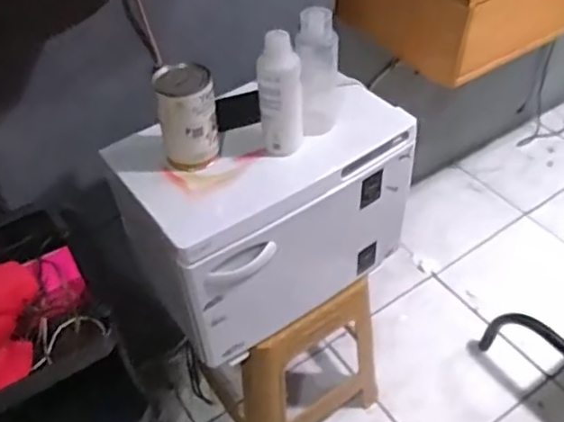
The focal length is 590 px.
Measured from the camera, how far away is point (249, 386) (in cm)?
112.8

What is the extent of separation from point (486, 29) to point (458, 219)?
0.903 meters

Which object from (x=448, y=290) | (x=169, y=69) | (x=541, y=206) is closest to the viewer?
(x=169, y=69)

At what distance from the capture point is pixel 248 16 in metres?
1.096

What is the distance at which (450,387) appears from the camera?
4.843 ft

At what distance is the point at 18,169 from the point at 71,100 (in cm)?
14.2

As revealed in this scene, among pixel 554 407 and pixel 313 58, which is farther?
pixel 554 407

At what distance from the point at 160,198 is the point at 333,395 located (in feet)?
2.400

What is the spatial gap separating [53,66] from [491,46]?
780mm

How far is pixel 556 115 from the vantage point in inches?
84.60

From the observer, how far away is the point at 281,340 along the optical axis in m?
1.085

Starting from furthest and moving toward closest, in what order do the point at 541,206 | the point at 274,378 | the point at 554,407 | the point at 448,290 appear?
1. the point at 541,206
2. the point at 448,290
3. the point at 554,407
4. the point at 274,378

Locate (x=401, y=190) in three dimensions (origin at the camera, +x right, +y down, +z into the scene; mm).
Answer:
(208, -36, 1042)

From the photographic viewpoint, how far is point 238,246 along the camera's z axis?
85.4 centimetres

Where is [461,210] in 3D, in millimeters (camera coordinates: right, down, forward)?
(571, -3, 1902)

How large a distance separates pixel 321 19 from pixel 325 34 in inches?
0.94

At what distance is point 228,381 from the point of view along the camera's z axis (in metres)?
1.354

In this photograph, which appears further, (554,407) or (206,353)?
(554,407)

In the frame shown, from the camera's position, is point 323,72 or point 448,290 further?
point 448,290

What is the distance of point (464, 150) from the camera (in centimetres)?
199.0

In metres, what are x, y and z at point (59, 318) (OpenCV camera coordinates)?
(-0.348, 0.167, 0.907)

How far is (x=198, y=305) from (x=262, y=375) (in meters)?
0.297

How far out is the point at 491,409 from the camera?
1429 millimetres
